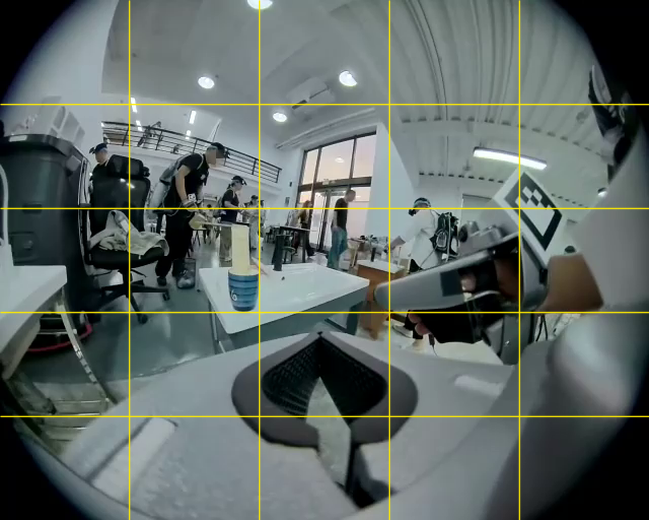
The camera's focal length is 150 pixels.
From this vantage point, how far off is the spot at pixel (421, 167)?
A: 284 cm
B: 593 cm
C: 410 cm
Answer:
A
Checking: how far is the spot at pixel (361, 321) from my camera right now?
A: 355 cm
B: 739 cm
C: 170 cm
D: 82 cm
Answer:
C
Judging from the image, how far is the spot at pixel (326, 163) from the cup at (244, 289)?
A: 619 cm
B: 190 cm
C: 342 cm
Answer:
A
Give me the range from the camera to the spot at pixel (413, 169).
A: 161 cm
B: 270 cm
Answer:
B
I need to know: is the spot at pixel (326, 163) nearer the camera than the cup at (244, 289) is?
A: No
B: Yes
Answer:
A
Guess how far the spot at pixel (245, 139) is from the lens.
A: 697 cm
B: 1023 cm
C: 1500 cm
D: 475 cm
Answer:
D
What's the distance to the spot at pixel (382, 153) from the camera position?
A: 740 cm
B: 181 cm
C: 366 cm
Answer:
C
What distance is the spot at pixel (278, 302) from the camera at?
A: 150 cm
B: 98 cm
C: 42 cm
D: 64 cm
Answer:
C
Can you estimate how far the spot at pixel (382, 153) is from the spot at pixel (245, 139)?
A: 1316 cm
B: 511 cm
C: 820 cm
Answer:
B
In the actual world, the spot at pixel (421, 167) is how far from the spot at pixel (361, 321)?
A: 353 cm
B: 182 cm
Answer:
A
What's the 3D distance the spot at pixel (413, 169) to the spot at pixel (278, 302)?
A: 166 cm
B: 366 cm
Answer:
B
